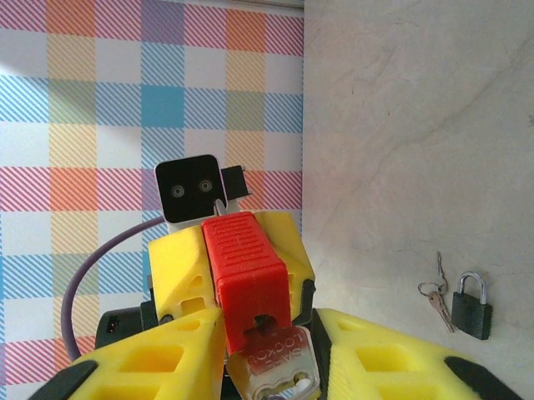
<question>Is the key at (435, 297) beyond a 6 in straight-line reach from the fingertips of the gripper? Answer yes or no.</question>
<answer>Yes</answer>
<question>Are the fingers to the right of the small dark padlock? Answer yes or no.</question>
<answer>No</answer>
